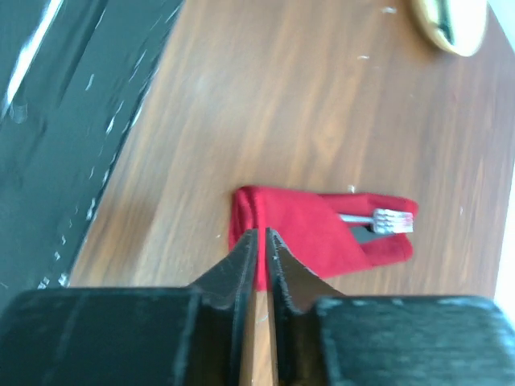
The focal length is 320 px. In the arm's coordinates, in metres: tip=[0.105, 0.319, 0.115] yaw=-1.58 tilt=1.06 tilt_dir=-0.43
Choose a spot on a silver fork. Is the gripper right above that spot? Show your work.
Silver fork: at (385, 221)
Where the gripper would land: (179, 227)
Gap right in the image ≈ 0.232 m
Gap up in the image ≈ 0.000 m
Image right, in the arm's axes = (cos(yaw), sin(yaw)) = (cos(-1.58), sin(-1.58)) = (-0.009, -1.000)
Image up, in the arm's axes = (-sin(yaw), cos(yaw)) = (1.000, -0.009)
Move = gap right * image right + gap up * image up = 0.232 * (-0.009, -1.000) + 0.000 * (1.000, -0.009) = (-0.002, -0.232) m
New position = tip + move = (0.105, 0.319) + (-0.002, -0.232) = (0.103, 0.087) m
Length of the move = sqrt((-0.002)^2 + (-0.232)^2) = 0.232 m
Lined up (within 0.02 m)? 0.232 >= 0.02, so no
